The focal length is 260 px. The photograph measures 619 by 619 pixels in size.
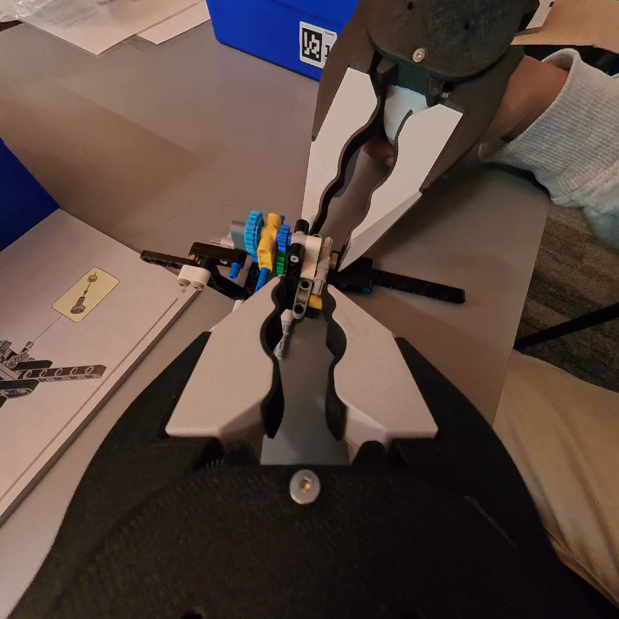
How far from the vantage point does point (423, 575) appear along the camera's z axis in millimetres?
40

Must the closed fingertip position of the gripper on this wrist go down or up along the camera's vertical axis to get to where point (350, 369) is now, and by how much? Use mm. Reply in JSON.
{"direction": "down", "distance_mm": 33}

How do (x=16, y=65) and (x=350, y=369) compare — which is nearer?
(x=350, y=369)

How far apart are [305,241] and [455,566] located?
12.5 cm

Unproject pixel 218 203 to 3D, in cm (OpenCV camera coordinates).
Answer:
(-7.4, -8.6, 21.1)

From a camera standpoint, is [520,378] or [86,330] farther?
[520,378]

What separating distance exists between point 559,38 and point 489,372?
29.0 cm

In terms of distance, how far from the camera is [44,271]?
0.17 m

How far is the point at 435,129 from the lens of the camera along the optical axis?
0.14m

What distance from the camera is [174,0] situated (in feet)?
1.09

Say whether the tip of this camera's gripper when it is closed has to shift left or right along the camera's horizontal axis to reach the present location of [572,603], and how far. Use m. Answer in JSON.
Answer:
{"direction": "right", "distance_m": 0.041}

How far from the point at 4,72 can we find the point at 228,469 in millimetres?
435

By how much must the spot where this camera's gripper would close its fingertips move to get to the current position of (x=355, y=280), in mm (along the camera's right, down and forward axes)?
(31, -5, 26)

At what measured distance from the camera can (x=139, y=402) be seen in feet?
0.23

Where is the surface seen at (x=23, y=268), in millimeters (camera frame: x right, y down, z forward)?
(-190, -28, 173)

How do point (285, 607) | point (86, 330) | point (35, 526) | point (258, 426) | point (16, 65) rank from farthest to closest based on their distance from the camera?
point (16, 65)
point (86, 330)
point (35, 526)
point (258, 426)
point (285, 607)

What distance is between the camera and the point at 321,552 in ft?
0.14

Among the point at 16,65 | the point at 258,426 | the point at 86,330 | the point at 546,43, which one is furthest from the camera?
the point at 16,65

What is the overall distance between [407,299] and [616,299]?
1.48m

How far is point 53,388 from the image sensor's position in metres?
0.15

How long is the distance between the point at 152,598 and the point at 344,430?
4.9 centimetres

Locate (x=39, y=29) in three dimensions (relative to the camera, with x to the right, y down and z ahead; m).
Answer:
(-0.298, -0.309, 0.287)

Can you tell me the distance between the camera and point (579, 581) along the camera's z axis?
0.876ft

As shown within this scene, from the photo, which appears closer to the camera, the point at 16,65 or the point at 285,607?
the point at 285,607

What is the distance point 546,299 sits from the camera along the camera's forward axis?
3.435 ft

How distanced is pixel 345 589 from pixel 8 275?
0.818 ft

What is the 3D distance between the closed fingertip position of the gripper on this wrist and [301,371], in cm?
5.5
